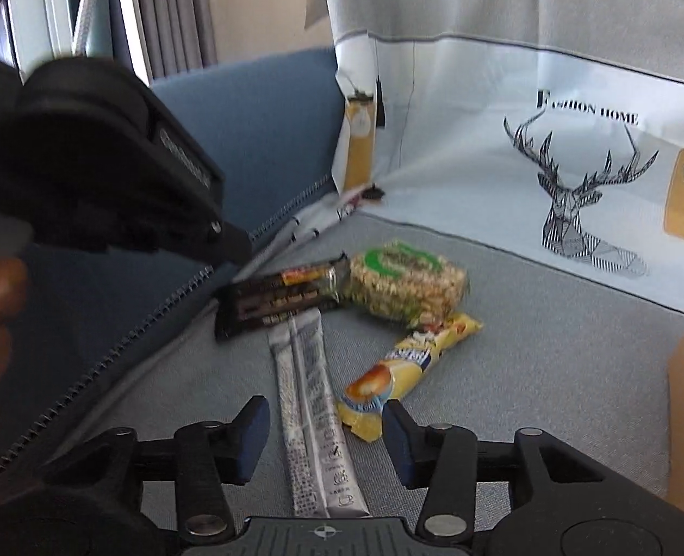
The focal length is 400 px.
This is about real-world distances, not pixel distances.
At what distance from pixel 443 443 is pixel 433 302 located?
0.587 feet

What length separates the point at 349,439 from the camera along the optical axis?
0.215 metres

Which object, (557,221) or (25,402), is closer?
(25,402)

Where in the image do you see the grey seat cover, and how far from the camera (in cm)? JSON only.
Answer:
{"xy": [520, 339], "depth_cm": 27.4}

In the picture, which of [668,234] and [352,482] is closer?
[352,482]

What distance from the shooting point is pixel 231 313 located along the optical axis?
0.948ft

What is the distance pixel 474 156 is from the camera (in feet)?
1.437

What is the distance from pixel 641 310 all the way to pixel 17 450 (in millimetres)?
475

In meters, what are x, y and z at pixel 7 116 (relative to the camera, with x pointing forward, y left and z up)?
(0.069, 0.081, 0.042)

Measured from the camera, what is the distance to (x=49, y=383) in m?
0.182

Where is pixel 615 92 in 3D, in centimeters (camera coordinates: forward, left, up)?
(35.6, -31.6, 22.1)

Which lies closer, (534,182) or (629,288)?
(629,288)

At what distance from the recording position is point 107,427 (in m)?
0.216

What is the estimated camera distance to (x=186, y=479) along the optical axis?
0.066 metres

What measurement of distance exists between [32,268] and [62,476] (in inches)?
6.10

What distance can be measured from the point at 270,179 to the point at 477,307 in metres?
0.205

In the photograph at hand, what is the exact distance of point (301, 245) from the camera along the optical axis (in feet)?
1.256

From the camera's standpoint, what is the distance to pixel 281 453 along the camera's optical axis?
20.8 centimetres
